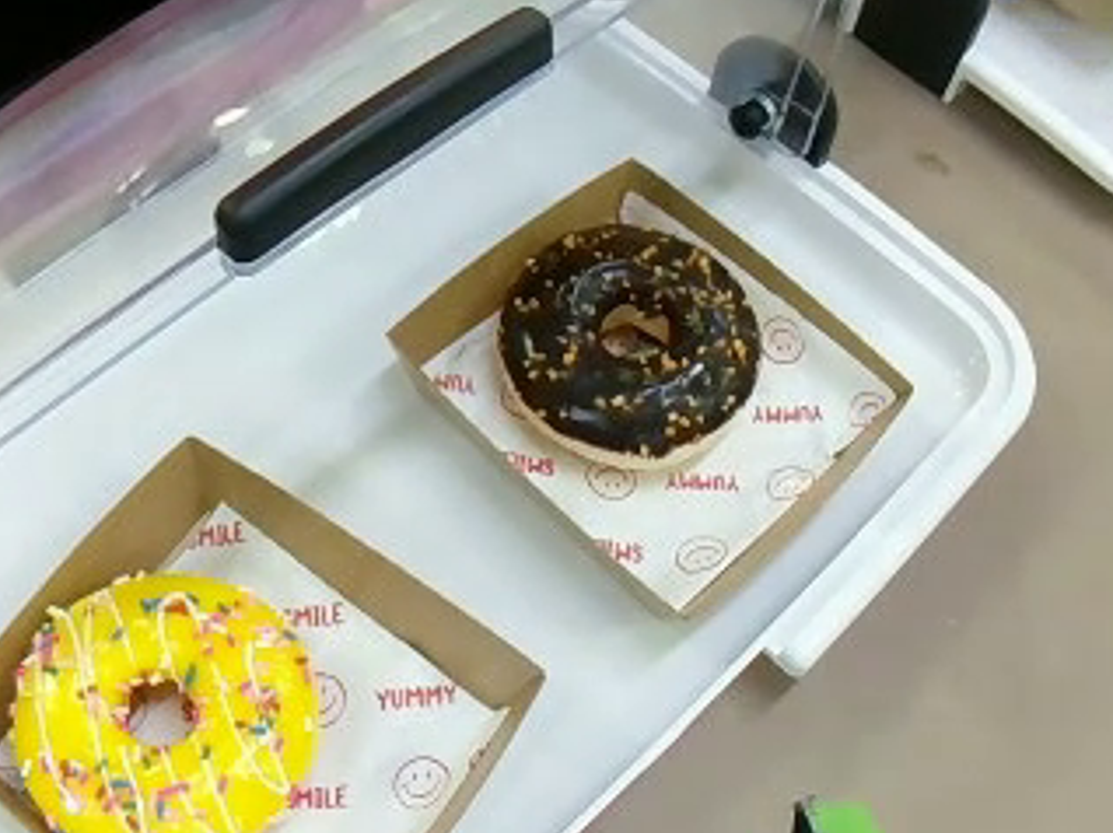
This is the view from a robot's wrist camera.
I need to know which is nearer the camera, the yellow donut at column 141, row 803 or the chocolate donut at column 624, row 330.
Of the yellow donut at column 141, row 803 and the chocolate donut at column 624, row 330, the one in front from the camera's view is the yellow donut.
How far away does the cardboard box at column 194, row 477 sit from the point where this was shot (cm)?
The camera sees the cardboard box at column 194, row 477 at a depth of 41.2 cm.
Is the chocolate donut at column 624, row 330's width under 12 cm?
Yes
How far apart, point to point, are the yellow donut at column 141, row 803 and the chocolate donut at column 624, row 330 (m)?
Straight-line distance, the yellow donut at column 141, row 803 to the chocolate donut at column 624, row 330: 0.227 m.
